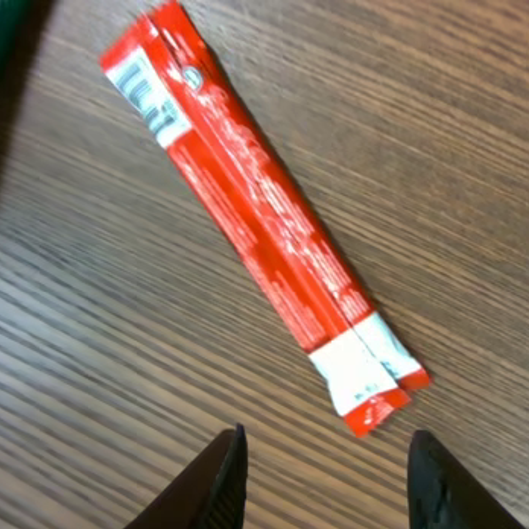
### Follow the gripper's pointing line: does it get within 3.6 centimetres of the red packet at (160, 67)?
no

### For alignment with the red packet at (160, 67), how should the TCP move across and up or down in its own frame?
left by 55 millimetres; up by 65 millimetres

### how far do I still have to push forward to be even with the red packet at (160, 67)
102 millimetres

